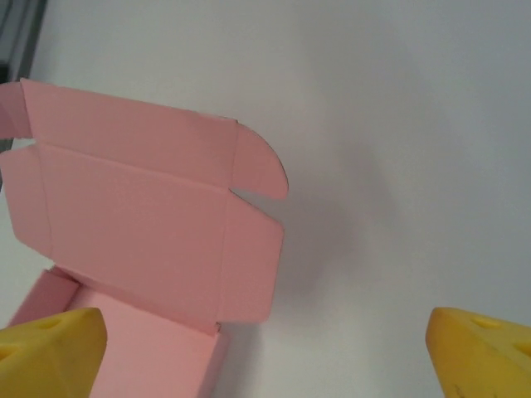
how much further does the gripper need to advance to be level with the paper box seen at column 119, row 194
Report lengths in meters.
About 0.124 meters, forward only.
Is the paper box left or right of the gripper, and by how much in meters?
Looks like 0.099 meters left.
